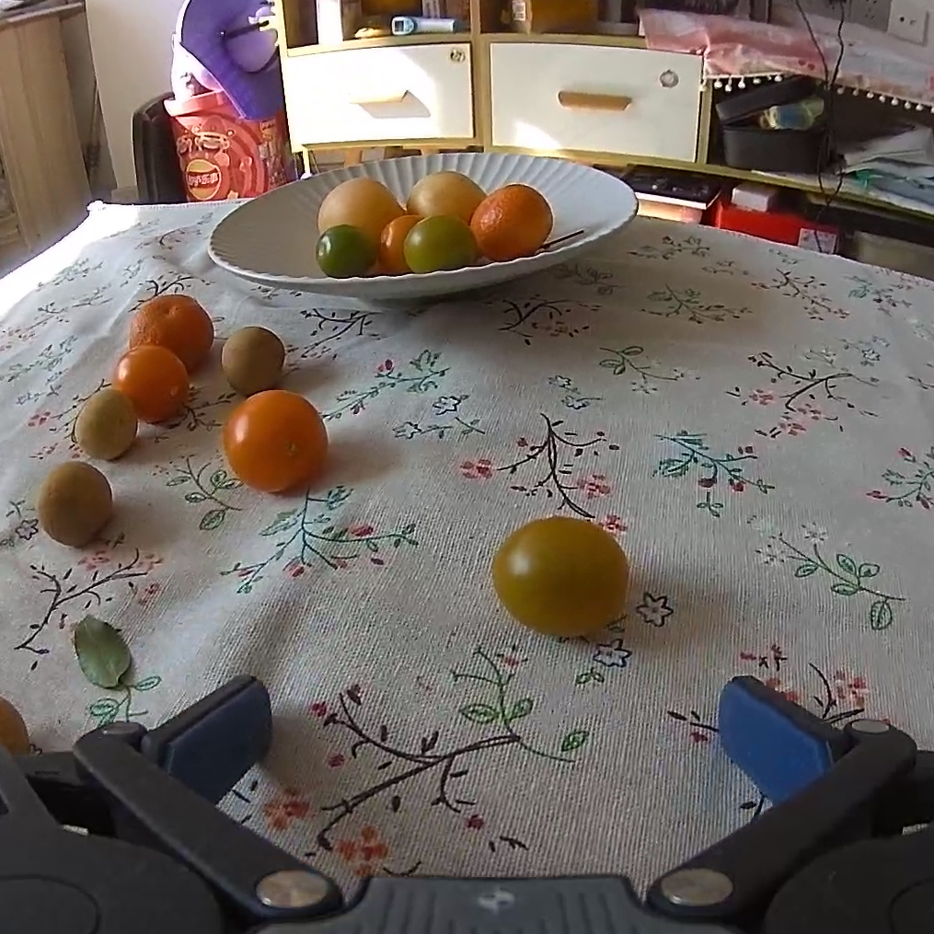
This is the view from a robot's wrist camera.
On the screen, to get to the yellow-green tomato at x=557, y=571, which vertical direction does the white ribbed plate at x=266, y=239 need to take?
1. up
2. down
2
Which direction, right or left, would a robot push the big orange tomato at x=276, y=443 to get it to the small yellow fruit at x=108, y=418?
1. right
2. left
2
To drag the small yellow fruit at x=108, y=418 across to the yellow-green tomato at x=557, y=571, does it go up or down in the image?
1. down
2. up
1
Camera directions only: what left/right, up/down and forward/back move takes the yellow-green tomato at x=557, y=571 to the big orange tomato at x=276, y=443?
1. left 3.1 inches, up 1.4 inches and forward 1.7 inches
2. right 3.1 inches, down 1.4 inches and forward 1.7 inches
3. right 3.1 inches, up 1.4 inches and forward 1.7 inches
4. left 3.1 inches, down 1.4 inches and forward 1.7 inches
1
